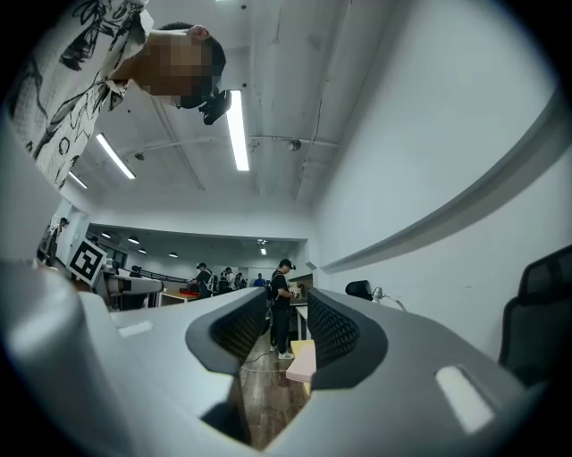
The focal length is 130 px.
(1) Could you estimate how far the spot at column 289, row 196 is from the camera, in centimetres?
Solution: 332.6 centimetres
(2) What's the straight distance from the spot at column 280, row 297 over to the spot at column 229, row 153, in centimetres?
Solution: 270.5 centimetres
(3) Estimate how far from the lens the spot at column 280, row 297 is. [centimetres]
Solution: 200.7 centimetres
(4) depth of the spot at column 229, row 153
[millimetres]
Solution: 2265 millimetres
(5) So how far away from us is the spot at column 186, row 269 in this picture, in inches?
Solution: 182.9 inches
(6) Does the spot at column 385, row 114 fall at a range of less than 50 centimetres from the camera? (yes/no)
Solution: no
